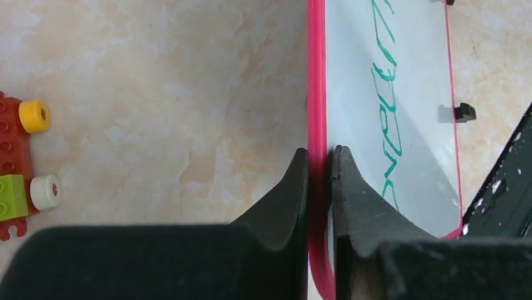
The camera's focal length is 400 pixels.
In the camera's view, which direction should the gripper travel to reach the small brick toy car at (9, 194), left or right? left
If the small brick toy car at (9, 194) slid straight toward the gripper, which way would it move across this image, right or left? right
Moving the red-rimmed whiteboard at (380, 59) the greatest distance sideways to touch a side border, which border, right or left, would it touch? left
